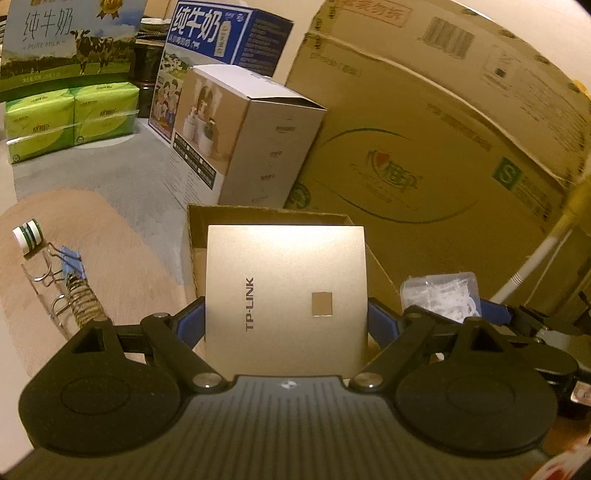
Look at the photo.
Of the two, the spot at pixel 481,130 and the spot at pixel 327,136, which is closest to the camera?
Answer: The spot at pixel 481,130
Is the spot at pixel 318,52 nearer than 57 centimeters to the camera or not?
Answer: Yes
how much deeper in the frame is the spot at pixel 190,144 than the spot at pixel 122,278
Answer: Around 6.4 centimeters
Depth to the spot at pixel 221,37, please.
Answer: Around 32.1 centimeters
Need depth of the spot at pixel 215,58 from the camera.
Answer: Around 34.0 centimeters
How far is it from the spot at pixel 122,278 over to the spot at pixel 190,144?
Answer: Around 17.6 centimeters
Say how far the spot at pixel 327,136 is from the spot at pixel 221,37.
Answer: Around 22.0 centimeters
